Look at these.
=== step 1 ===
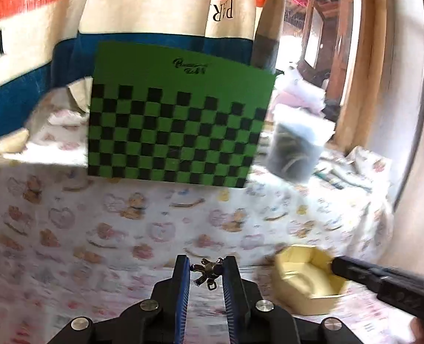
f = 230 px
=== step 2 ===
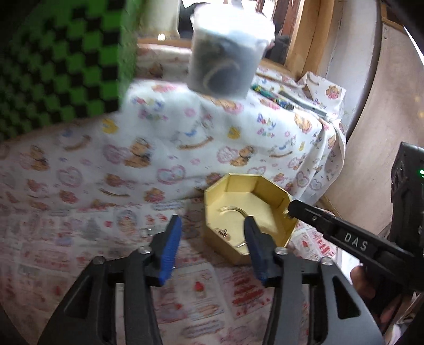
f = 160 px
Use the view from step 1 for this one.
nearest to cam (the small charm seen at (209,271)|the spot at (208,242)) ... the small charm seen at (209,271)
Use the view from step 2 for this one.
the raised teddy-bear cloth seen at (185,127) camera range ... 16 cm
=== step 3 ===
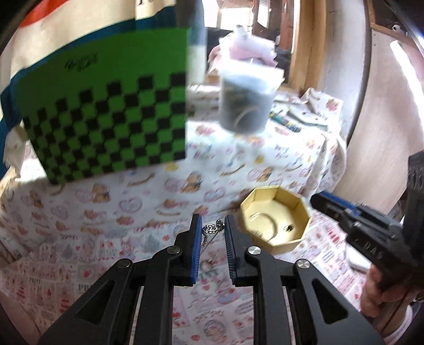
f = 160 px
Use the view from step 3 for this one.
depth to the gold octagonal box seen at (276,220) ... 28 cm
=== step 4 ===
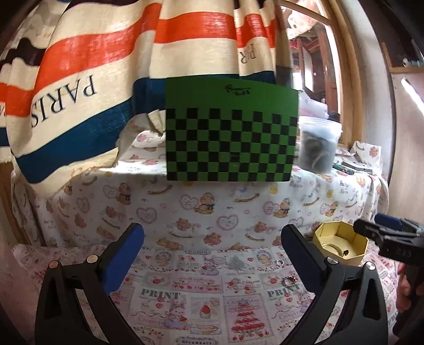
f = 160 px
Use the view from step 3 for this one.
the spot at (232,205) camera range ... 30 cm
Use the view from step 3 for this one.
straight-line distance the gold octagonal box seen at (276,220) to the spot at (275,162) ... 11 cm
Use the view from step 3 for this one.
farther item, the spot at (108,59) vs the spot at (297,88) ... the spot at (297,88)
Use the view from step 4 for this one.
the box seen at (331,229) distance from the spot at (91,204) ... 49 cm
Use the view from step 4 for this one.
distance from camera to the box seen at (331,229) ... 28 cm
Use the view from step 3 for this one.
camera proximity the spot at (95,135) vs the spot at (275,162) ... the spot at (95,135)
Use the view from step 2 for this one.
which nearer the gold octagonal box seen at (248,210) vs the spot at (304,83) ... the gold octagonal box seen at (248,210)
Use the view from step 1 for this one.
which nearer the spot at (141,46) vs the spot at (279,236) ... the spot at (141,46)
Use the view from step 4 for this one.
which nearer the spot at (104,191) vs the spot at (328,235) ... the spot at (104,191)
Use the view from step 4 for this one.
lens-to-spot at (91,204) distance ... 23 cm
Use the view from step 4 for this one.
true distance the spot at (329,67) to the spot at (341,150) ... 65 cm
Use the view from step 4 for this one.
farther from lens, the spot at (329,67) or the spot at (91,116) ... the spot at (329,67)
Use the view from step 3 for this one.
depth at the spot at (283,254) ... 23 cm
